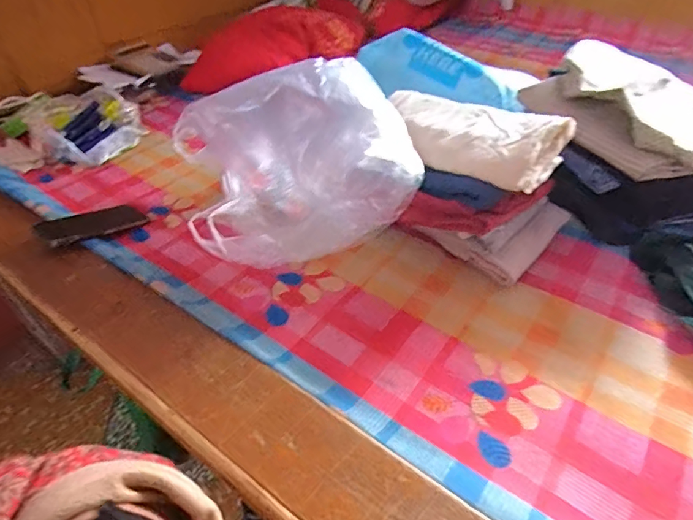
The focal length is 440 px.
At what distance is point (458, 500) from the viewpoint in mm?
425

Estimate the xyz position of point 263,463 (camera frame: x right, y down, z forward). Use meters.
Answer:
(-0.086, 0.212, 0.457)

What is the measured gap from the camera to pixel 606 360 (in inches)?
22.49

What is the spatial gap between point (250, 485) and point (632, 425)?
43.5 centimetres

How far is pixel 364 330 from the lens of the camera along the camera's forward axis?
614 millimetres

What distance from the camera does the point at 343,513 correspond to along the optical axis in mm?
417

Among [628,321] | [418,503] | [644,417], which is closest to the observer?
[418,503]

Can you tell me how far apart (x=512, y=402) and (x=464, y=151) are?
1.207 ft

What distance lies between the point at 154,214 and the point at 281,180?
0.26 meters

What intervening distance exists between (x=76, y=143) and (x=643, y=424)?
1110 mm

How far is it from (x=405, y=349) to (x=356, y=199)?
24.2cm

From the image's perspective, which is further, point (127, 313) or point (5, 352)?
point (5, 352)

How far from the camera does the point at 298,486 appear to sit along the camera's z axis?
438mm

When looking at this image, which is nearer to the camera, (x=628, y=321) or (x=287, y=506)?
(x=287, y=506)

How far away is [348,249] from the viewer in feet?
2.42

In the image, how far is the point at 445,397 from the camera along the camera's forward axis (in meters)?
0.54

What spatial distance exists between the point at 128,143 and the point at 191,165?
0.25 metres

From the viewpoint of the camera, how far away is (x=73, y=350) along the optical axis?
4.621 feet

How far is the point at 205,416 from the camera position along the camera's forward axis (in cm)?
50.1

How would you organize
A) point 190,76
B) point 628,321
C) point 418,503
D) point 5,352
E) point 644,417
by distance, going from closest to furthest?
point 418,503 < point 644,417 < point 628,321 < point 190,76 < point 5,352

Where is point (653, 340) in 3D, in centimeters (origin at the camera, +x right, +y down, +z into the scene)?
(41.3, 10.8, 58.8)

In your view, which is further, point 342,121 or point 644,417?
point 342,121

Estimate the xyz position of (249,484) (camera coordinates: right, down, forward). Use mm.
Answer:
(-98, 227, 444)
